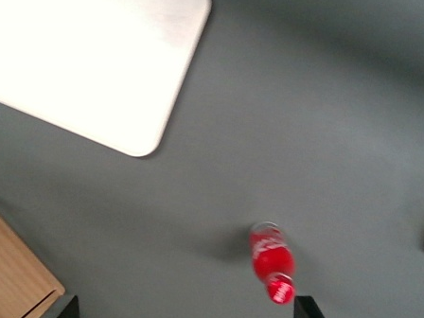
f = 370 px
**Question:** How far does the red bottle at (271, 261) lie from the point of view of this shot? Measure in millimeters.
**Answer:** 426mm or so.

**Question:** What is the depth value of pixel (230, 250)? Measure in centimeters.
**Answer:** I'd estimate 57.1cm.

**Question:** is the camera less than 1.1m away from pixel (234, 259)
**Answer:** Yes

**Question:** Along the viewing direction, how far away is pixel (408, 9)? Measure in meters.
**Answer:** The depth is 0.524m.

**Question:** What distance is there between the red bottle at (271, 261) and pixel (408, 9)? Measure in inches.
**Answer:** I'd say 15.8in.

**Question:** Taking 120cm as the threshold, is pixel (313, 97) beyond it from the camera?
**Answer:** No

